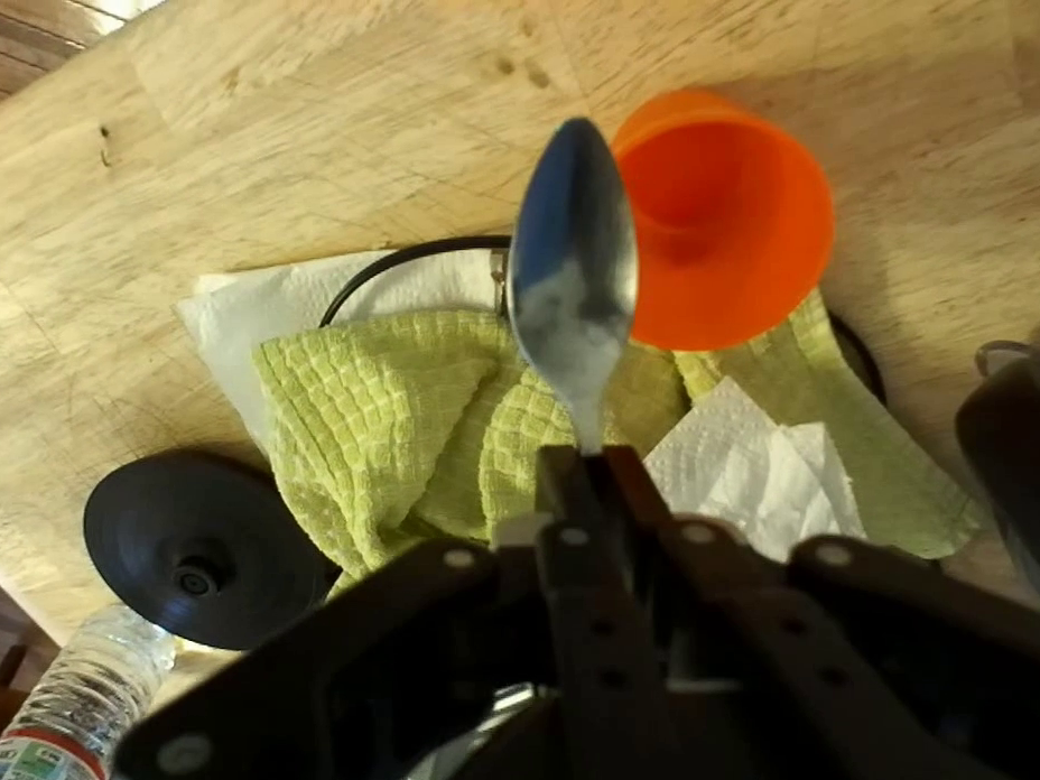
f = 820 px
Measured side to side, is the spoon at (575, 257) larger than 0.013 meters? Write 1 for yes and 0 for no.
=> 1
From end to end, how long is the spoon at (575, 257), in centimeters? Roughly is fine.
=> approximately 5 centimeters
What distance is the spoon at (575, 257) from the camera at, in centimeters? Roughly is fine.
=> approximately 15 centimeters
